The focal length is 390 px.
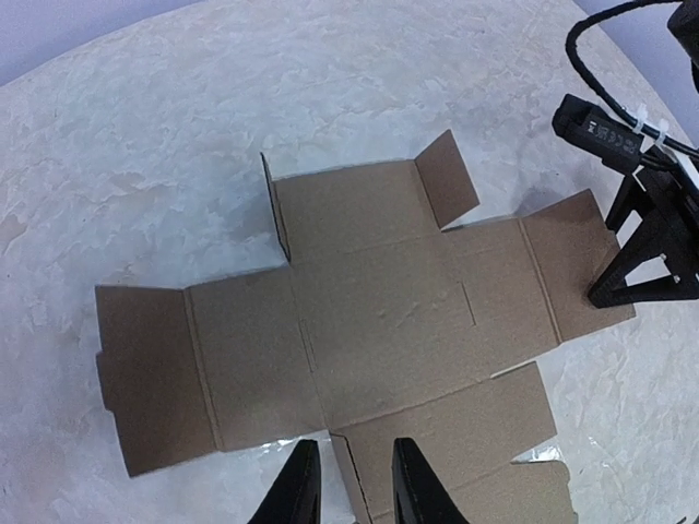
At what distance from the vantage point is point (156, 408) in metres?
0.177

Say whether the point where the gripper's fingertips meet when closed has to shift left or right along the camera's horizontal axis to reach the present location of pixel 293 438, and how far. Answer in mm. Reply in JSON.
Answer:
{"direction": "left", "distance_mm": 34}

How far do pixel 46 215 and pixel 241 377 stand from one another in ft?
0.629

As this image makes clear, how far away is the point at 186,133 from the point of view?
0.260 metres

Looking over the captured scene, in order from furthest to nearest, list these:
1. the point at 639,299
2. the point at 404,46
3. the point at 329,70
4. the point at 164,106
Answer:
the point at 404,46 → the point at 329,70 → the point at 164,106 → the point at 639,299

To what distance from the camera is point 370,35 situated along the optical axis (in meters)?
0.325

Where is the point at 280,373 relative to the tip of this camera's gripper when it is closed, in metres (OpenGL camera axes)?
(-0.042, -0.013, -0.119)

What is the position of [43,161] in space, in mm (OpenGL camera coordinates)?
(-249, 82, -236)

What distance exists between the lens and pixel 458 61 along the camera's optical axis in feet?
1.085

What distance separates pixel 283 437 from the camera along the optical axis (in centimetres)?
20.3

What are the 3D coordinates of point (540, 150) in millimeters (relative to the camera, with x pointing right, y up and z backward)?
(170, 101, -308)

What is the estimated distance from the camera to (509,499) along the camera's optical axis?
20.6 centimetres

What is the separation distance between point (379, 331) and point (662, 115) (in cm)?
50.9

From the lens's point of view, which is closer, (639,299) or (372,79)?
(639,299)

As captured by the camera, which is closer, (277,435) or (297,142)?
(277,435)

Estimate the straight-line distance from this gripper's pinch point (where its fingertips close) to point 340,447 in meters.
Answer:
0.125

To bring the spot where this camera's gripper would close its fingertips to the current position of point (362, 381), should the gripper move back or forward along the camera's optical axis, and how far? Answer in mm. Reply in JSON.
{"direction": "forward", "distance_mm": 124}

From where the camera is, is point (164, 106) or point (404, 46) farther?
point (404, 46)

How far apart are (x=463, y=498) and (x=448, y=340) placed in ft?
0.340

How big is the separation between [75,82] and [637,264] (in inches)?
18.25

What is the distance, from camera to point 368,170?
26.9 centimetres

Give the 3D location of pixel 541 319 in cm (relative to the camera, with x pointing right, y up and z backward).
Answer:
(13.4, -4.0, -24.8)

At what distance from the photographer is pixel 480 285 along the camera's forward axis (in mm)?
249

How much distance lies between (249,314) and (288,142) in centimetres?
12.8

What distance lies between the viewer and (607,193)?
0.307 metres

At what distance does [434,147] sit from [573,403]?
0.695 feet

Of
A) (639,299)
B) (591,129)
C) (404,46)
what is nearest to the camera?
(591,129)
